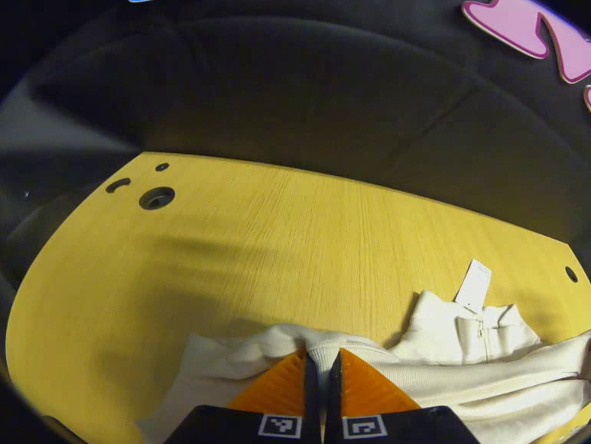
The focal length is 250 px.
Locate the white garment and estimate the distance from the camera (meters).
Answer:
(493,399), 0.107 meters

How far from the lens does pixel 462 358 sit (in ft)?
0.52

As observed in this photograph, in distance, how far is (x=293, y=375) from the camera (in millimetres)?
99

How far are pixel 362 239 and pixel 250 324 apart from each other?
0.18m

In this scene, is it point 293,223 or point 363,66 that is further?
point 293,223

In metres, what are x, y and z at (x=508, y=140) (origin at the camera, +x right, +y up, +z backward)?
(0.279, 0.138, -0.221)

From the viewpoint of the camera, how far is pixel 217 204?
322mm

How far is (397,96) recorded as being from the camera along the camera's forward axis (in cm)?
23.2

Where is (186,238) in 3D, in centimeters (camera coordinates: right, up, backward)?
(-12.9, -1.9, -26.9)

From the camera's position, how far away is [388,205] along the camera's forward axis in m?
0.36

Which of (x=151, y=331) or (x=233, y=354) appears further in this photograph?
(x=151, y=331)

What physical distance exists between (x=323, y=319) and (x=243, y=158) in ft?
1.01

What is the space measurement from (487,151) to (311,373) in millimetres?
360

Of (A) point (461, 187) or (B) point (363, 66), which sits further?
(A) point (461, 187)

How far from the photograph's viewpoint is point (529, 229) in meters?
0.36

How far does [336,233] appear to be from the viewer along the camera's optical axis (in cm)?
29.9

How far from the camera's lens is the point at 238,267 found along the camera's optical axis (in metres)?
0.24

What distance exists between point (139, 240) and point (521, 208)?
0.62 metres
